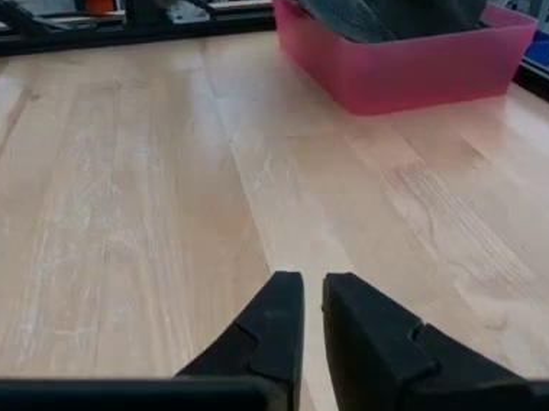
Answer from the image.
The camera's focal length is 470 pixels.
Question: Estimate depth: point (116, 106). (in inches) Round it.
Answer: 18

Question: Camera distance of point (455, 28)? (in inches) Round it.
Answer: 18

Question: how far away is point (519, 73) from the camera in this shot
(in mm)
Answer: 486

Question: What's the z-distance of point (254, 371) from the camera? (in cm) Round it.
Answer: 6

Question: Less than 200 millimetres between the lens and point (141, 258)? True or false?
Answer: false

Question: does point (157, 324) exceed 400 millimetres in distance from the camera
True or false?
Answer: false

